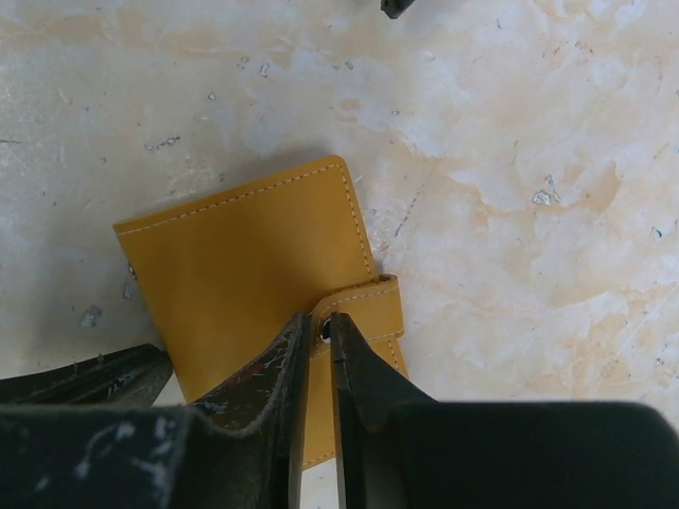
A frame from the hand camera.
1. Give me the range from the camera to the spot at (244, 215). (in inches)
Approximately 6.2 inches.
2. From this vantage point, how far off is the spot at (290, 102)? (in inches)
The depth is 6.0 inches.
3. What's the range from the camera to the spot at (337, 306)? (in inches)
6.6 inches or so.
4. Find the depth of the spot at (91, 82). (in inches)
Its depth is about 5.5 inches.
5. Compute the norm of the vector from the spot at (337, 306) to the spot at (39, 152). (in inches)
My estimate is 4.3 inches.
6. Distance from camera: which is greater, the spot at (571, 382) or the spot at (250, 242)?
The spot at (571, 382) sits farther back.
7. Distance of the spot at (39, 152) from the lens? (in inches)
5.6 inches.
